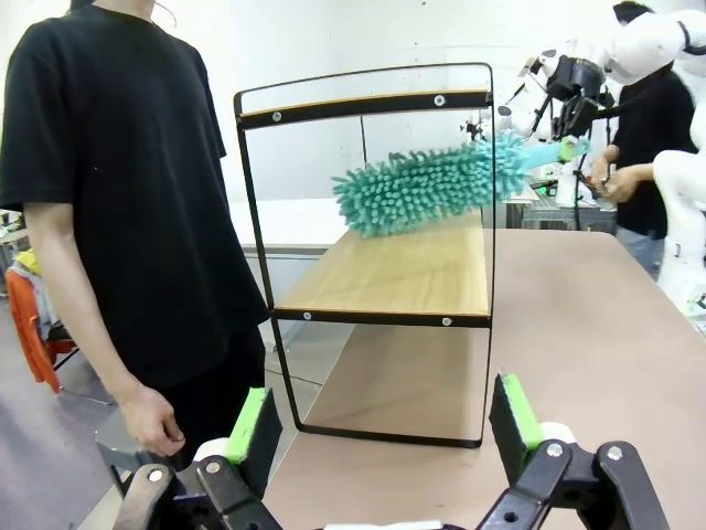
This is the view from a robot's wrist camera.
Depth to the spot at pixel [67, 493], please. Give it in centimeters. 109
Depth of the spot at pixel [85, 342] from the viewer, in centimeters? 42
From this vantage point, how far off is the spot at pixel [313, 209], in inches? 60
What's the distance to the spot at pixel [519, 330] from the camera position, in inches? 23
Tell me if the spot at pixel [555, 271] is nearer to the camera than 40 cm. Nope
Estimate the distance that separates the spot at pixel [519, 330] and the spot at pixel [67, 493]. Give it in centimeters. 165
